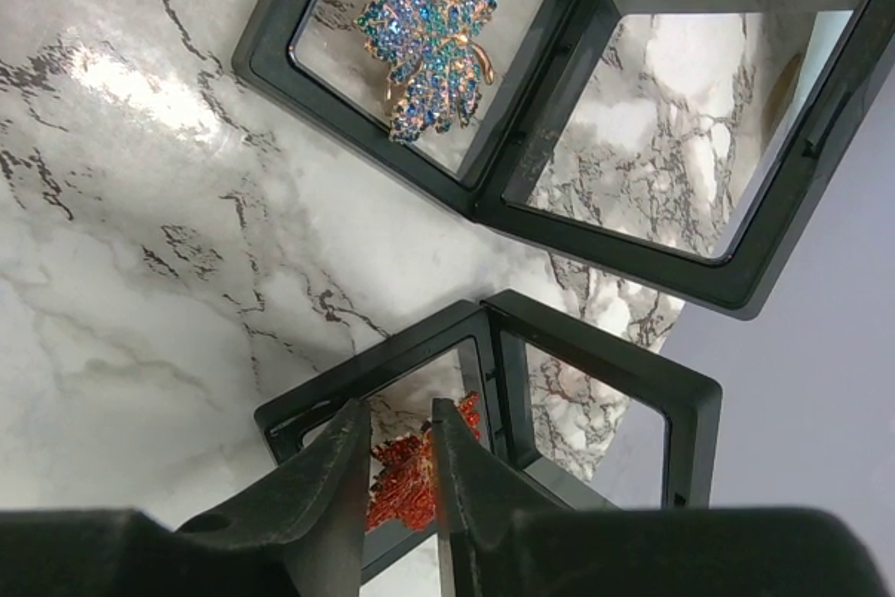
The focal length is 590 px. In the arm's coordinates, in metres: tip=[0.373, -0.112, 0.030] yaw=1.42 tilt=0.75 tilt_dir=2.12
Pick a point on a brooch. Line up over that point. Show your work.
Brooch: pixel (422, 27)
Where the gripper would land: (383, 398)
Offset right in the picture ~ 0.007 m
Offset up in the picture ~ 0.088 m
Picture right, in the arm's axes = (cos(yaw), sin(yaw)) = (cos(1.42), sin(1.42)) = (0.150, 0.989)
Picture up, in the arm's axes = (-sin(yaw), cos(yaw)) = (-0.989, 0.150)
Move = offset right * picture right + offset up * picture up = 0.007 * (0.150, 0.989) + 0.088 * (-0.989, 0.150) = (-0.086, 0.020) m
Target = tip + move = (0.373, -0.112) + (-0.086, 0.020) = (0.287, -0.092) m
Distance to move = sqrt((-0.086)**2 + 0.020**2) = 0.088 m
Already lined up (within 0.02 m)? 0.088 >= 0.02, so no
